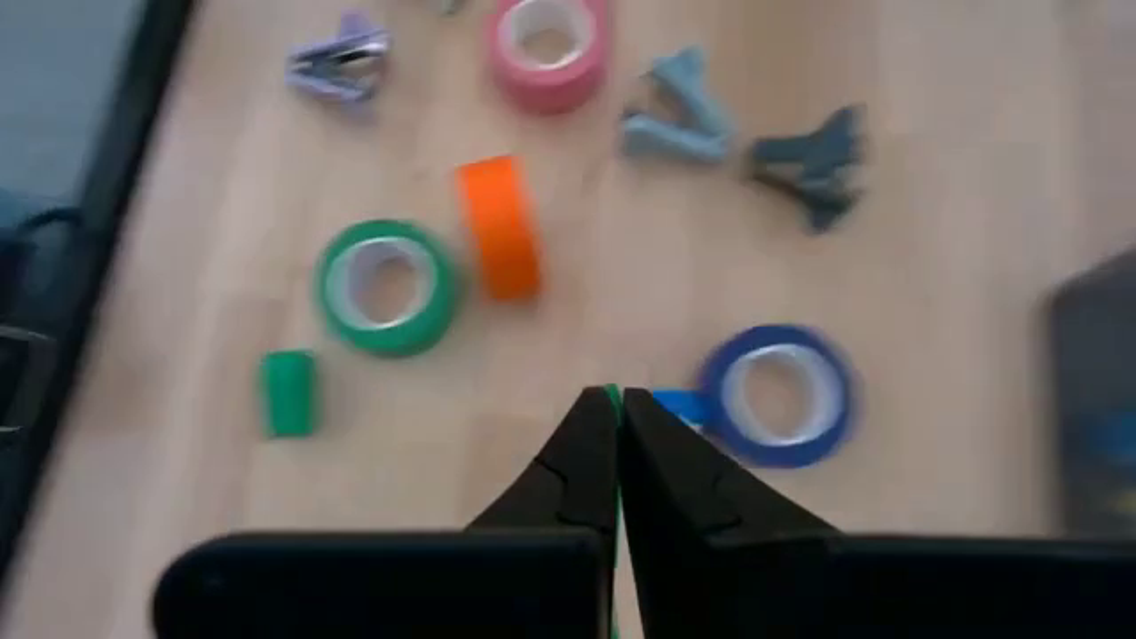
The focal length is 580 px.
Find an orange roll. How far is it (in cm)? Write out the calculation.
Pixel: (497, 228)
Opposite edges: (483, 159), (518, 301)
Size in pixels = √((518 - 483)² + (301 - 159)²) = 146 px
Actual size ≈ 5.9 cm
Depth = focal length × actual size / size in pixels = 580 × 5.9 / 146 = 23.4 cm
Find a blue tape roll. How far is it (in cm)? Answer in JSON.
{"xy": [776, 394], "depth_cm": 26.2}
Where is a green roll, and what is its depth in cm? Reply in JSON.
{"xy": [387, 284], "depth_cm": 27.7}
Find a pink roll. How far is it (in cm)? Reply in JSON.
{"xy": [551, 39], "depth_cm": 28.9}
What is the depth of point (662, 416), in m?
0.092
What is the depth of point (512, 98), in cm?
29.6
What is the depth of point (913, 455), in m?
0.255
